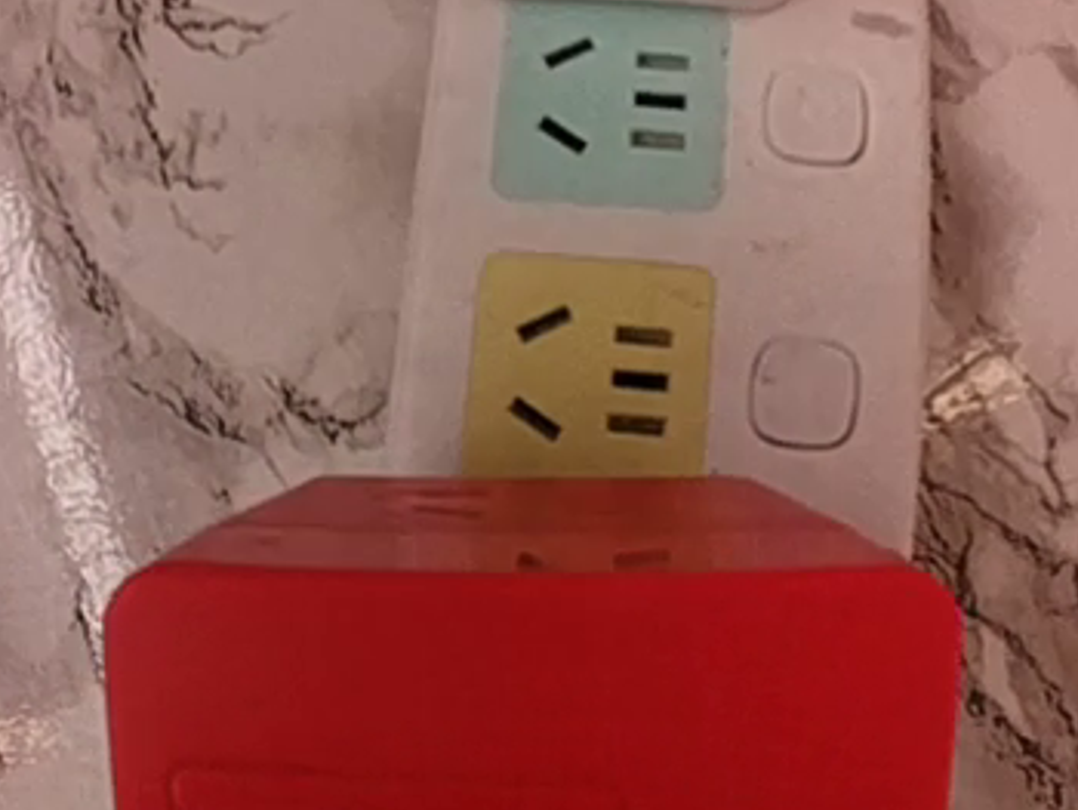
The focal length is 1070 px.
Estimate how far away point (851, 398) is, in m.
0.146
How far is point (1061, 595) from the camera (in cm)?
16.5
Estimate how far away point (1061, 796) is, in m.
0.159
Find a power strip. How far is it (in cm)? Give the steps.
Position in the image: (672, 235)
Opposite edges: (438, 36), (926, 81)
Span in pixels = sqrt((926 - 438)**2 + (81 - 36)**2) = 490 px
Real span ~ 7.6 cm
Depth = focal length * real span / span in pixels = 1070 * 7.6 / 490 = 16.6 cm
